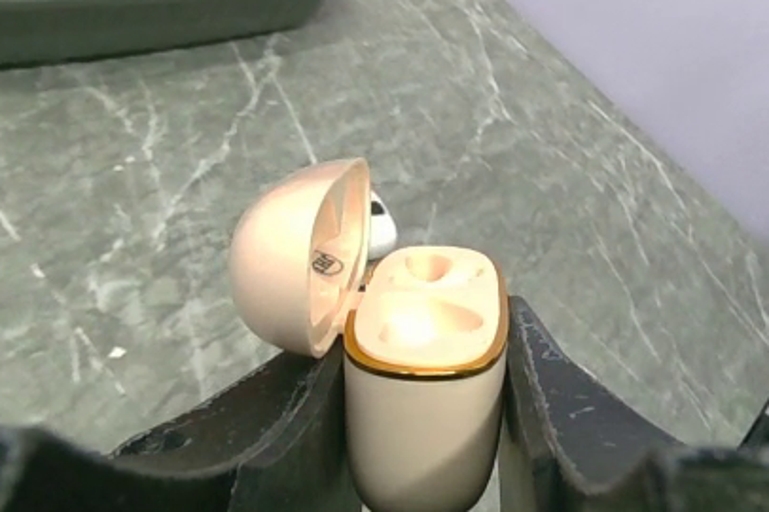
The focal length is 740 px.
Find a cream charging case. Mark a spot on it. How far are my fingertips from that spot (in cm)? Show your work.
Where the fingertips would meet: pixel (439, 309), depth ~ 14.9 cm
Cream charging case: pixel (423, 325), depth ~ 10.8 cm
Forward = object depth - fingertip depth = 10.8 - 14.9 = -4.1 cm
Right of the fingertips ~ -0.1 cm
Down from the fingertips ~ -0.3 cm
Distance = sqrt(forward**2 + right**2 + down**2) = sqrt((-4.1)**2 + (-0.1)**2 + (-0.3)**2) = 4.1 cm
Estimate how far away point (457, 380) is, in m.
0.098
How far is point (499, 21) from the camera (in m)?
0.797
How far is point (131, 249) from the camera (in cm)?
38.4
